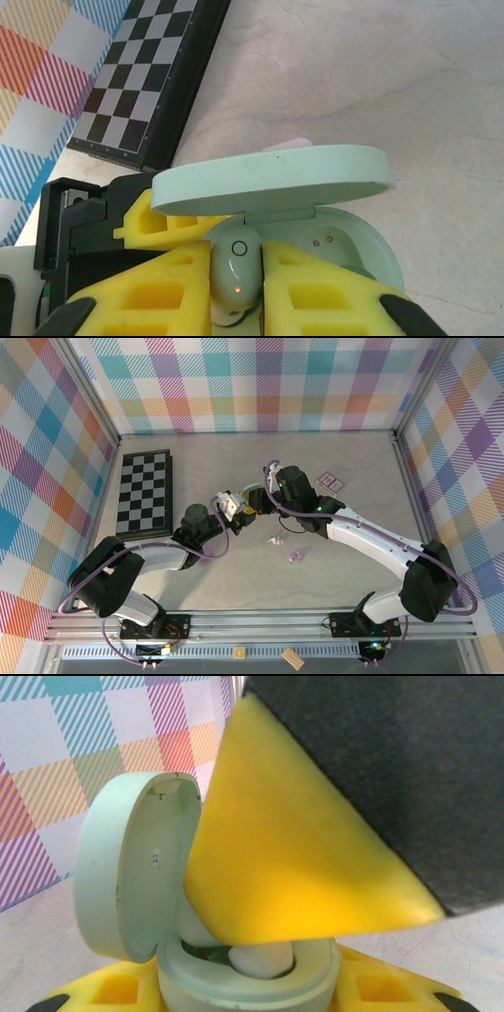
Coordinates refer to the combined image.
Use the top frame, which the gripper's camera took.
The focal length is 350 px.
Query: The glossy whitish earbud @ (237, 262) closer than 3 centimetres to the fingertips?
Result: yes
